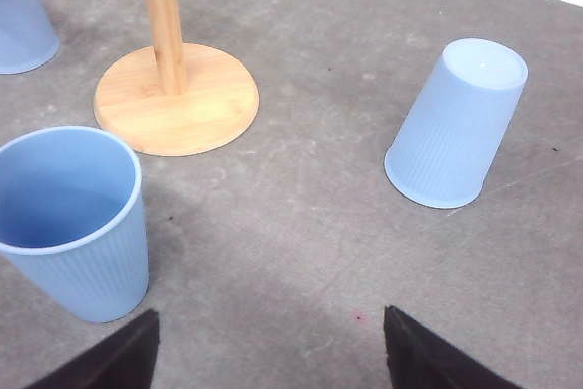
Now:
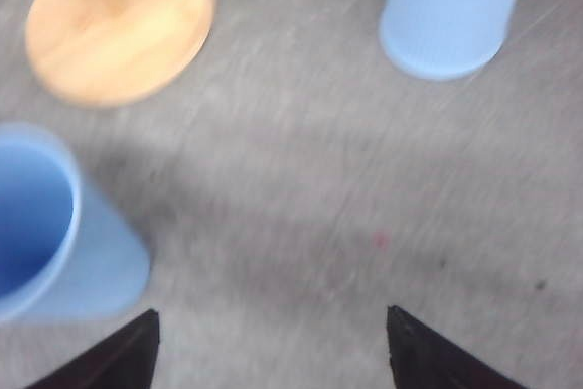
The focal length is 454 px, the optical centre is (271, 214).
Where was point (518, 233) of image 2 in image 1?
[477, 339]
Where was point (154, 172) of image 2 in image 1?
[174, 214]
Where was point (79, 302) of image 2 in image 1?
[94, 279]
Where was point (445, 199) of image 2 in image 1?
[419, 296]
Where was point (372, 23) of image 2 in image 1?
[379, 155]
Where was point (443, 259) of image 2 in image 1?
hidden
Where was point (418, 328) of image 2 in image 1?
on the gripper
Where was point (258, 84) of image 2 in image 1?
[280, 172]
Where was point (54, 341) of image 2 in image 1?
[31, 333]
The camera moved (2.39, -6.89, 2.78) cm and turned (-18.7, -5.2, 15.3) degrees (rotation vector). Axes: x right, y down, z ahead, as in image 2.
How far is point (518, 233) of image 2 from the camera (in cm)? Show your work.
Match in image 1: (477, 339)
Lens distortion: small
Corrected for the turn = (477, 339) rotated by (18.7, 5.2, -15.3) degrees = (532, 126)
Disparity in y = 126 - 233 = -107 px
Pixels from centre = 126 - 214 = -88 px
Depth = (focal length * move down - pixels from centre * move ahead) / disparity = (454 * (-6.89) - (-88) * 2.78) / (-107) = (-3128.06 - (-244.64)) / (-107) = -2883.42 / (-107) = 26.9 cm
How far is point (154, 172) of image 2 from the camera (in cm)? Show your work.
Match in image 1: (174, 214)
Lens distortion: small
Corrected for the turn = (174, 214) rotated by (18.7, 5.2, -15.3) degrees = (196, 85)
Disparity in y = 85 - 172 = -87 px
Pixels from centre = 85 - 214 = -129 px
Depth = (focal length * move down - pixels from centre * move ahead) / disparity = (454 * (-6.89) - (-129) * 2.78) / (-87) = (-3128.06 - (-358.62)) / (-87) = -2769.44 / (-87) = 31.8 cm
